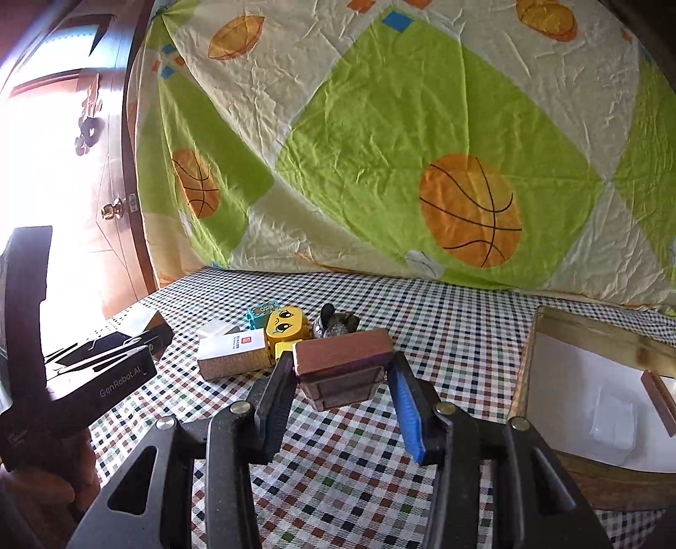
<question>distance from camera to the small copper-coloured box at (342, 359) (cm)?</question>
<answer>10.1cm</answer>
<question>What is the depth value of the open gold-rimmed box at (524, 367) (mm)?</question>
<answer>162mm</answer>
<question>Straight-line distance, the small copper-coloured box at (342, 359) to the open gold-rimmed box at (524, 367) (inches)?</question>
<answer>6.4in</answer>
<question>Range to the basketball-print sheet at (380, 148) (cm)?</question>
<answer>32.3cm</answer>
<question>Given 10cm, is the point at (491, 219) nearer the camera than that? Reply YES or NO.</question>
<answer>NO</answer>
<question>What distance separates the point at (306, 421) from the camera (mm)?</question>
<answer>193mm</answer>
